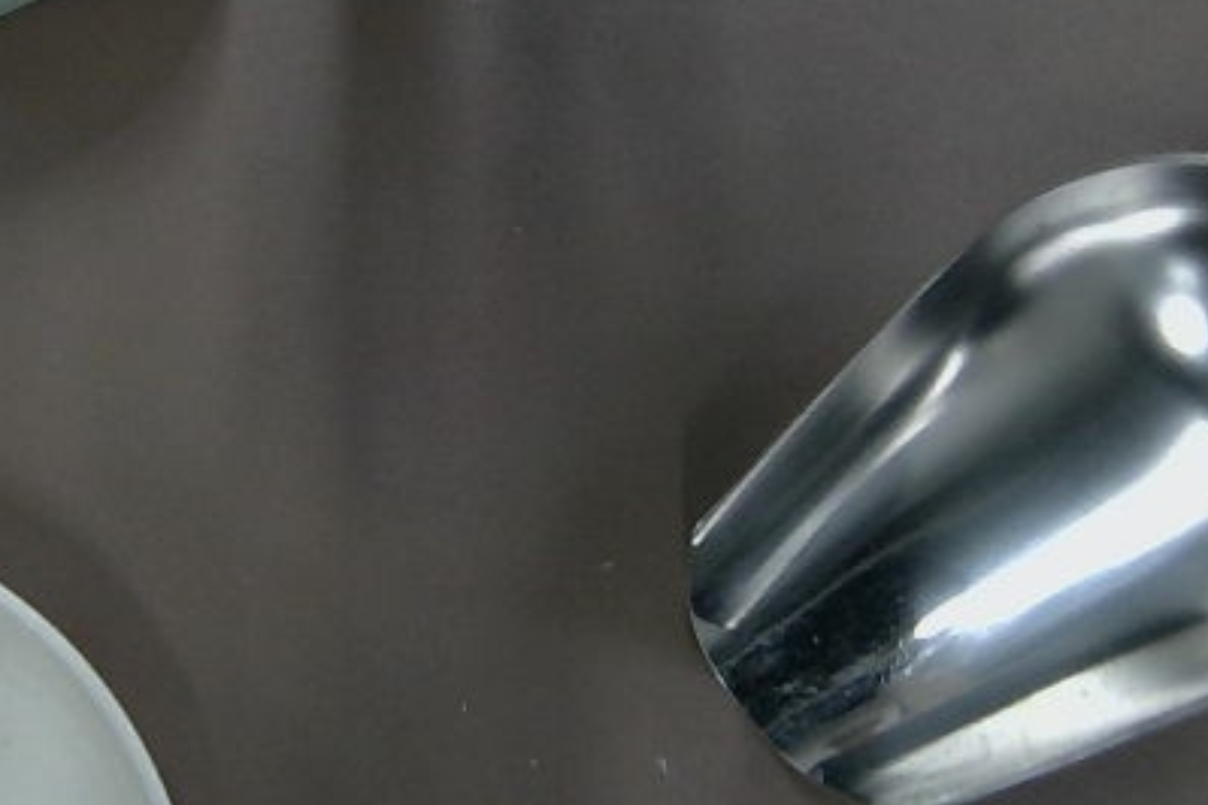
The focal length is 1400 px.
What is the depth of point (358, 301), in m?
0.319
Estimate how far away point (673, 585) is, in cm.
30.1
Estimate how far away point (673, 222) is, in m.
0.313
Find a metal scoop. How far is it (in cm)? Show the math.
Location: (1091, 500)
Edge pixels: (970, 249), (1159, 724)
Apparent size = √((1159 - 970)² + (724 - 249)²) = 511 px
Physical size ≈ 9.6 cm
Depth = focal length · physical size / apparent size = 1400 · 9.6 / 511 = 26.3 cm
